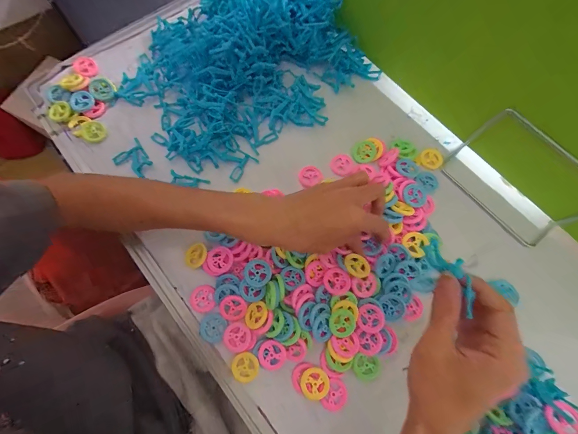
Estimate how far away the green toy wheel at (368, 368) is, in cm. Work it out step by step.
Endpoints: (351, 367), (380, 367)
True size ≈ 3.1 cm
Apparent size = 380 − 351 = 29 px
Focal length ≈ 280 px
Depth = focal length × true size ÷ apparent size = 280 × 3.1 ÷ 29 = 29.9 cm
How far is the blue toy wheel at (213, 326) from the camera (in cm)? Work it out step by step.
Endpoints: (213, 312), (213, 344)
True size ≈ 3.6 cm
Apparent size = 344 − 312 = 32 px
Depth = focal length × true size ÷ apparent size = 280 × 3.6 ÷ 32 = 31.5 cm
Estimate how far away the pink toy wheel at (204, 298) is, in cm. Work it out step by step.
Endpoints: (202, 285), (202, 313)
True size ≈ 3.2 cm
Apparent size = 313 − 285 = 28 px
Depth = focal length × true size ÷ apparent size = 280 × 3.2 ÷ 28 = 32.0 cm
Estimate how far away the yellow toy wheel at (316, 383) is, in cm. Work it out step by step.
Endpoints: (314, 366), (314, 400)
True size ≈ 3.6 cm
Apparent size = 400 − 366 = 34 px
Depth = focal length × true size ÷ apparent size = 280 × 3.6 ÷ 34 = 29.6 cm
